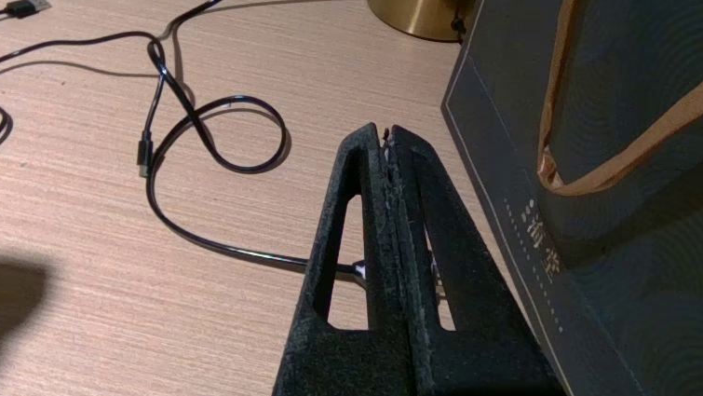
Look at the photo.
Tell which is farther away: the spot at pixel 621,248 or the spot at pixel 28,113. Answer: spot at pixel 28,113
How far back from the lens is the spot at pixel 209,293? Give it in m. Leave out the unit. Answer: 0.323
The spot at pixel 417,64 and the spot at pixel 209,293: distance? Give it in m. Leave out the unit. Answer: 0.271
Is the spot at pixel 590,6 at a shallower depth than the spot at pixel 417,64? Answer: yes
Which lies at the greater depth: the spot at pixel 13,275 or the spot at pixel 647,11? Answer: spot at pixel 13,275
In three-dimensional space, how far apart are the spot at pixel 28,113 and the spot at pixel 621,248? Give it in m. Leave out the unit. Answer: 0.364
